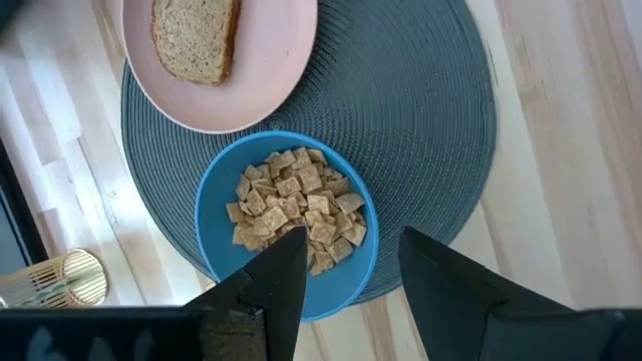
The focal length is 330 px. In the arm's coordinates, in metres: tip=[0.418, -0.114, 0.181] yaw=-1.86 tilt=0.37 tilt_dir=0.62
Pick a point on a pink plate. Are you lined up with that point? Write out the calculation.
Pink plate: at (216, 95)
Going straight down, the gripper lands at: (398, 180)
Error right in the picture ≈ -0.171 m
Error up in the picture ≈ 0.078 m
Picture right, in the arm's axes = (cos(yaw), sin(yaw)) = (cos(-1.86), sin(-1.86)) = (-0.285, -0.958)
Picture up, in the arm's axes = (-sin(yaw), cos(yaw)) = (0.958, -0.285)
Move = error right × picture right + error up × picture up = -0.171 × (-0.285, -0.958) + 0.078 × (0.958, -0.285) = (0.123, 0.142) m
Target = tip + move = (0.418, -0.114) + (0.123, 0.142) = (0.541, 0.028) m
Distance to move = √(0.123² + 0.142²) = 0.188 m
Lined up (within 0.02 m)? 0.188 ≥ 0.02, so no
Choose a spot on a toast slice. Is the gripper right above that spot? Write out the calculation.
Toast slice: at (193, 39)
Going straight down, the gripper lands at: (398, 180)
Error right in the picture ≈ -0.182 m
Error up in the picture ≈ 0.127 m
Picture right, in the arm's axes = (cos(yaw), sin(yaw)) = (cos(-1.86), sin(-1.86)) = (-0.285, -0.958)
Picture up, in the arm's axes = (-sin(yaw), cos(yaw)) = (0.958, -0.285)
Move = error right × picture right + error up × picture up = -0.182 × (-0.285, -0.958) + 0.127 × (0.958, -0.285) = (0.174, 0.138) m
Target = tip + move = (0.418, -0.114) + (0.174, 0.138) = (0.592, 0.024) m
Distance to move = √(0.174² + 0.138²) = 0.222 m
Lined up (within 0.02 m)? 0.222 ≥ 0.02, so no
